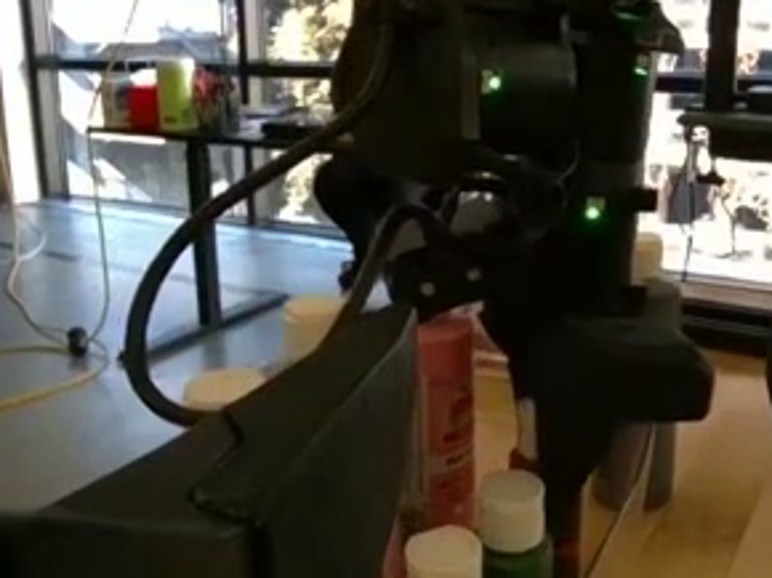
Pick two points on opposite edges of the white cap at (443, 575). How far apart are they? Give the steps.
Physical span ≈ 2.5 cm
Opposite edges: (408, 575), (480, 575)
Span in the image = 480 − 408 = 72 px
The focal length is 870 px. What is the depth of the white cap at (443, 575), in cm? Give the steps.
Depth = focal length × physical span / span in the image = 870 × 2.5 / 72 = 30.2 cm
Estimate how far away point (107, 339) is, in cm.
298.1
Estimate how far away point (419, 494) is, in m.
0.418
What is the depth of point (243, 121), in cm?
252.8
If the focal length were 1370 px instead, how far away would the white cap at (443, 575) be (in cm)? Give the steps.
Depth = focal length × physical span / span in the image = 1370 × 2.5 / 72 = 47.6 cm
